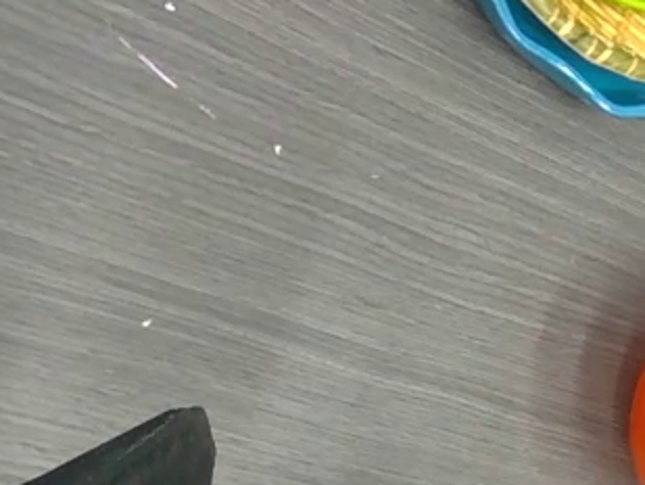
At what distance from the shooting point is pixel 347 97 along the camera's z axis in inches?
12.99

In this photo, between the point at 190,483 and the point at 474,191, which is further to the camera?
the point at 474,191

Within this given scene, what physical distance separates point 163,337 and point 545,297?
149 millimetres

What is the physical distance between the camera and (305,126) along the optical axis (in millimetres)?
324

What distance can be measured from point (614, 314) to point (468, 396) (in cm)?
7.8

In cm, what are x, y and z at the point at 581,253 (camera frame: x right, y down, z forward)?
(10.7, 0.4, 36.2)

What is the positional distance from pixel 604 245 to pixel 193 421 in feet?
0.86

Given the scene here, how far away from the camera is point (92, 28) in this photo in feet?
0.99

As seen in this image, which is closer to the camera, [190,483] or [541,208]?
[190,483]

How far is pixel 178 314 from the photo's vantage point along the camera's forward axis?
303mm

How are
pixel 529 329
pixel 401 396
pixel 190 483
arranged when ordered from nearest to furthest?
1. pixel 190 483
2. pixel 401 396
3. pixel 529 329

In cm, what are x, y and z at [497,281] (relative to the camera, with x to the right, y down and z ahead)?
(6.9, 1.5, 34.7)

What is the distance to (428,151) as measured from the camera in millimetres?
340

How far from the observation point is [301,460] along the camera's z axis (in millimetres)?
313

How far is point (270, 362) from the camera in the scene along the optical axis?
0.31 metres

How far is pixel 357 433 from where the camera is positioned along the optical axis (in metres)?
0.32

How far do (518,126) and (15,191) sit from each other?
182 mm

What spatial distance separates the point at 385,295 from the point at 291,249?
39 mm

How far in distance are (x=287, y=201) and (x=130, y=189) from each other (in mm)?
51

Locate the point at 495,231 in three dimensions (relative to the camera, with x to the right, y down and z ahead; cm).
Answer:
(6.8, -0.4, 34.8)

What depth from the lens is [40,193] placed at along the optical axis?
0.29 meters

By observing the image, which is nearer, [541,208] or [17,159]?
[17,159]

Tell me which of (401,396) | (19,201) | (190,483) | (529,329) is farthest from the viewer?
(529,329)
